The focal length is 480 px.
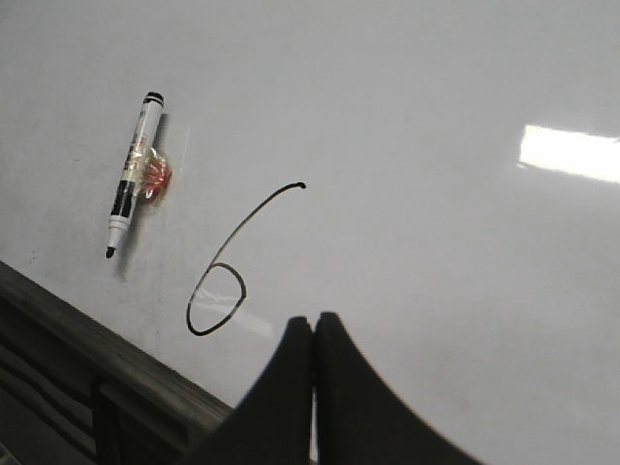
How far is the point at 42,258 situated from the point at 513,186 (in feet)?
1.252

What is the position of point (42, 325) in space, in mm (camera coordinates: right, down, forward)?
(-215, 74, 391)

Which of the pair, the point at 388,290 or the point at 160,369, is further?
the point at 160,369

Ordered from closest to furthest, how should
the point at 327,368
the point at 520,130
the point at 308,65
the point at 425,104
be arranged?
the point at 327,368 → the point at 520,130 → the point at 425,104 → the point at 308,65

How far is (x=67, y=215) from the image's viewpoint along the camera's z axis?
1.398 ft

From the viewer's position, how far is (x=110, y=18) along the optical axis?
1.656 ft

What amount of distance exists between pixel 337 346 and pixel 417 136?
0.749 feet

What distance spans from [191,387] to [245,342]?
0.046m

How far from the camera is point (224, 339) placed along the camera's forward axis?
0.312 metres

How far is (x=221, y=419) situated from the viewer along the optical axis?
0.948ft

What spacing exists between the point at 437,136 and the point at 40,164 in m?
0.390

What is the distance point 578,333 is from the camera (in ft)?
0.759

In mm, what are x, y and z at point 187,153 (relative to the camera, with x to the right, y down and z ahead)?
(-99, -64, 387)

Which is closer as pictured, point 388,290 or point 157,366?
point 388,290

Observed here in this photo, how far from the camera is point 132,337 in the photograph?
1.132 feet

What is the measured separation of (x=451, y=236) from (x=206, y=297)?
16.8cm

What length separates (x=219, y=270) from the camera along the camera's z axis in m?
0.331

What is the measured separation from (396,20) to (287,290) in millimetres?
208

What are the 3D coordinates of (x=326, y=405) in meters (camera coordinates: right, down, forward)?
(0.003, 0.030, 0.085)

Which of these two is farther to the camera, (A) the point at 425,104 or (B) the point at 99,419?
(B) the point at 99,419

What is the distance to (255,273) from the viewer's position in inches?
12.50

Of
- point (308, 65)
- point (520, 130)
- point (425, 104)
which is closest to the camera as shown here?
point (520, 130)

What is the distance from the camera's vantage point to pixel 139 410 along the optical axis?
342 mm
